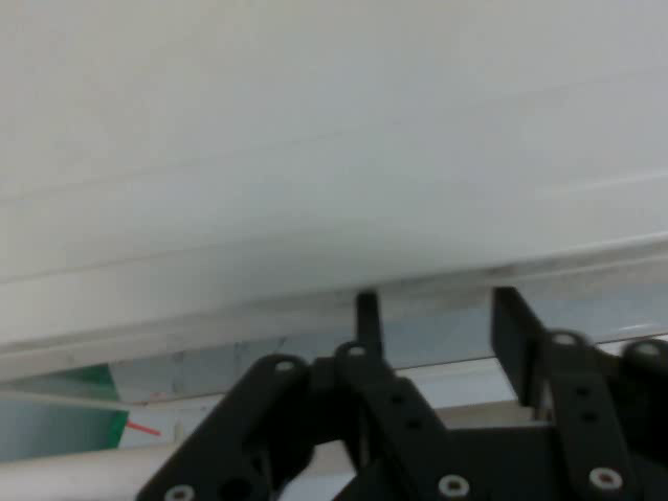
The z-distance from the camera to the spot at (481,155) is 167 mm.
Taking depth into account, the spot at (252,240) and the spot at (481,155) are 67 mm apart.
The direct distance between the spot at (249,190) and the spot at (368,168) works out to 33 mm.
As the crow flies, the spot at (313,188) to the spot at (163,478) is 90 mm.
